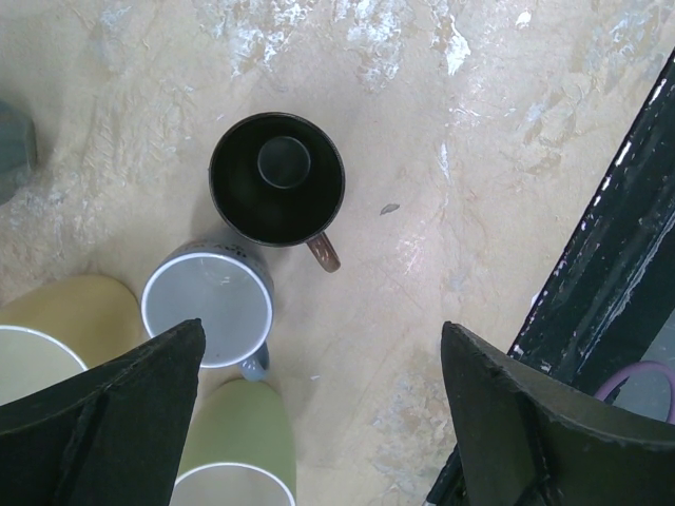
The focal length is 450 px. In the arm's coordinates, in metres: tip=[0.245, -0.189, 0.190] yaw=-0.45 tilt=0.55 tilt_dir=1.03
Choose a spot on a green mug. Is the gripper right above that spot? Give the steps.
Green mug: at (238, 458)
Going straight down, the gripper lands at: (319, 245)
Error right in the image ≈ -0.048 m
Error up in the image ≈ -0.123 m
Image right, in the arm's axes = (cos(yaw), sin(yaw)) = (cos(-0.45), sin(-0.45)) = (0.900, -0.435)
Image up, in the arm's axes = (-sin(yaw), cos(yaw)) = (0.435, 0.900)
Move = error right × image right + error up × image up = -0.048 × (0.900, -0.435) + (-0.123) × (0.435, 0.900) = (-0.097, -0.090) m
New position = tip + move = (0.245, -0.189) + (-0.097, -0.090) = (0.148, -0.279) m
Length of the move = √((-0.097)² + (-0.090)²) = 0.132 m
Lined up (within 0.02 m)? 0.132 ≥ 0.02, so no
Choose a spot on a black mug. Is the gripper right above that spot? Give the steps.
Black mug: at (275, 166)
Going straight down, the gripper lands at: (319, 245)
Error right in the image ≈ -0.027 m
Error up in the image ≈ 0.036 m
Image right, in the arm's axes = (cos(yaw), sin(yaw)) = (cos(-0.45), sin(-0.45)) = (0.900, -0.435)
Image up, in the arm's axes = (-sin(yaw), cos(yaw)) = (0.435, 0.900)
Move = error right × image right + error up × image up = -0.027 × (0.900, -0.435) + 0.036 × (0.435, 0.900) = (-0.009, 0.044) m
New position = tip + move = (0.245, -0.189) + (-0.009, 0.044) = (0.236, -0.145) m
Length of the move = √((-0.009)² + 0.044²) = 0.045 m
Lined up (within 0.02 m)? 0.045 ≥ 0.02, so no
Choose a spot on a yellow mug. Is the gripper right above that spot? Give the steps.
Yellow mug: at (68, 327)
Going straight down, the gripper lands at: (319, 245)
Error right in the image ≈ -0.133 m
Error up in the image ≈ -0.040 m
Image right, in the arm's axes = (cos(yaw), sin(yaw)) = (cos(-0.45), sin(-0.45)) = (0.900, -0.435)
Image up, in the arm's axes = (-sin(yaw), cos(yaw)) = (0.435, 0.900)
Move = error right × image right + error up × image up = -0.133 × (0.900, -0.435) + (-0.040) × (0.435, 0.900) = (-0.137, 0.022) m
New position = tip + move = (0.245, -0.189) + (-0.137, 0.022) = (0.108, -0.167) m
Length of the move = √((-0.137)² + 0.022²) = 0.139 m
Lined up (within 0.02 m)? 0.139 ≥ 0.02, so no
